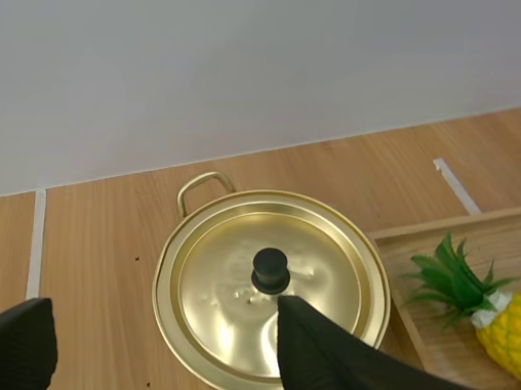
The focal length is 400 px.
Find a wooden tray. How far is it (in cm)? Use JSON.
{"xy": [452, 354], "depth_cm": 32.3}
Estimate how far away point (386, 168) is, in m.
0.462
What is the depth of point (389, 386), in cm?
6.3
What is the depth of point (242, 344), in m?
0.275
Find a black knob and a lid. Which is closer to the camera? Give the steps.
Black knob: pixel (270, 276), depth ≈ 27.4 cm
Lid: pixel (252, 247), depth ≈ 32.1 cm
Depths: 27.4 < 32.1
Closer to the camera: black knob
